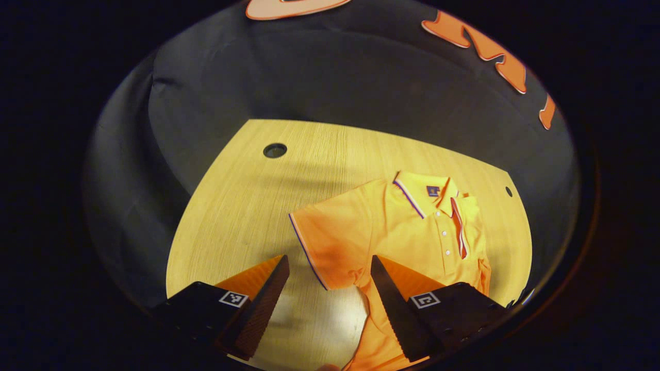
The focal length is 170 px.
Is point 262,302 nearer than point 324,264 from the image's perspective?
Yes

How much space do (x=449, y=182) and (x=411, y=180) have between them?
0.382 feet

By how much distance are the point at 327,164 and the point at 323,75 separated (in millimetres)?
235

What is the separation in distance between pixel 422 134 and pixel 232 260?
1.824 ft

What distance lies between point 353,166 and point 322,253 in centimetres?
20.6

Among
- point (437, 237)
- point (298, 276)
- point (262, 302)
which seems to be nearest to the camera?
point (262, 302)

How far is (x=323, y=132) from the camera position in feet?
1.315

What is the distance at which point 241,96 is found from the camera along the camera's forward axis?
328mm

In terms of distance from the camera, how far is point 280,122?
1.359 feet

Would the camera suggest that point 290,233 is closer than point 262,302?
No

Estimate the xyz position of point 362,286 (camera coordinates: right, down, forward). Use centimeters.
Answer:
(4.7, 15.4, 19.2)

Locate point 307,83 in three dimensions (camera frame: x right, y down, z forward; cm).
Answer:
(-5.1, -28.0, 30.4)

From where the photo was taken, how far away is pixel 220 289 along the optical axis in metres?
0.067

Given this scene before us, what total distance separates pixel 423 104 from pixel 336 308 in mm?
499

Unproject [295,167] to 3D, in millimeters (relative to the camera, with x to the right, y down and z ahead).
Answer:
(-67, -51, 320)

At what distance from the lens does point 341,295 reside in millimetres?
185

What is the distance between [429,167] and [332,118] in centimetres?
29.1

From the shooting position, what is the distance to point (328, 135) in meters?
0.393

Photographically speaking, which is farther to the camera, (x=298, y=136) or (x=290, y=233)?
(x=298, y=136)

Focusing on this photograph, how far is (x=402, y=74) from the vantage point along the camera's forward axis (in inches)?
9.66

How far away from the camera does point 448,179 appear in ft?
1.102

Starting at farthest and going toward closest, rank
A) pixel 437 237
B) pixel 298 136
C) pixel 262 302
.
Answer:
pixel 298 136
pixel 437 237
pixel 262 302

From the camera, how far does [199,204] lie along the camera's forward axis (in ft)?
0.800
